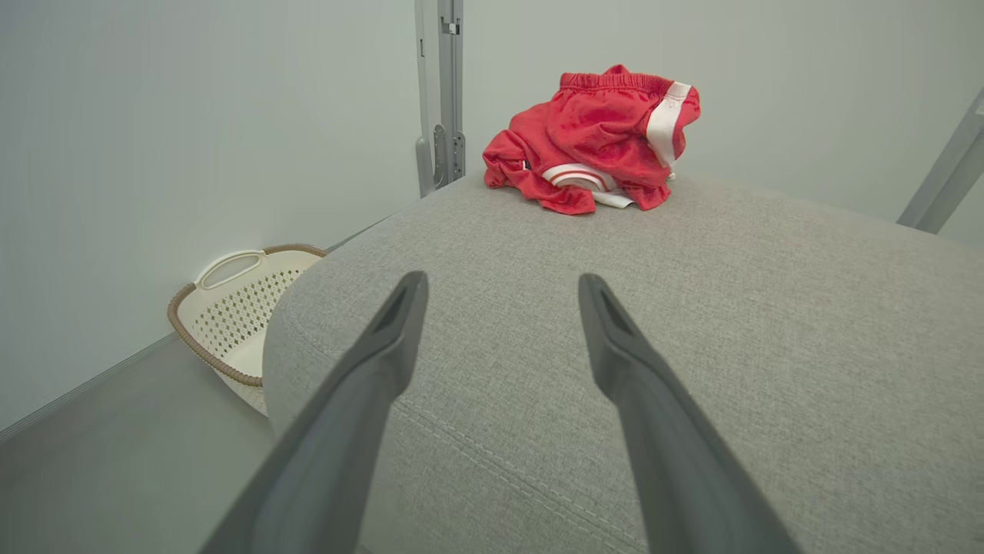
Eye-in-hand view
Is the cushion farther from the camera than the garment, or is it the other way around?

the garment

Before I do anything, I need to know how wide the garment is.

roughly 0.182 m

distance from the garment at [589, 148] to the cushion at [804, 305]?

roughly 0.215 m

